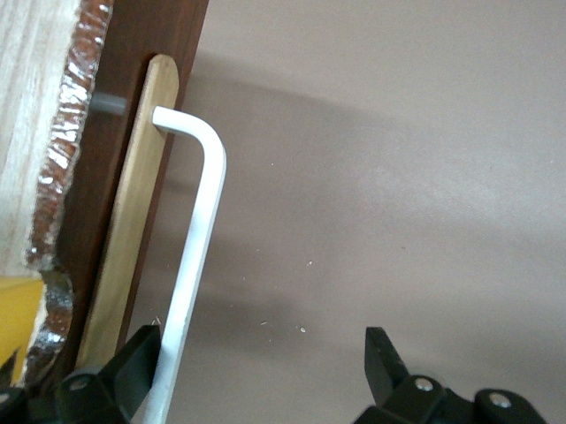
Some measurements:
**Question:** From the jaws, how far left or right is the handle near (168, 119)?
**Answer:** left by 3.7 centimetres

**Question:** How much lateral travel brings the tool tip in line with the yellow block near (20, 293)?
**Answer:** left by 7.3 centimetres

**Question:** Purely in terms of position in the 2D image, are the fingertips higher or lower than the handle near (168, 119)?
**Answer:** lower

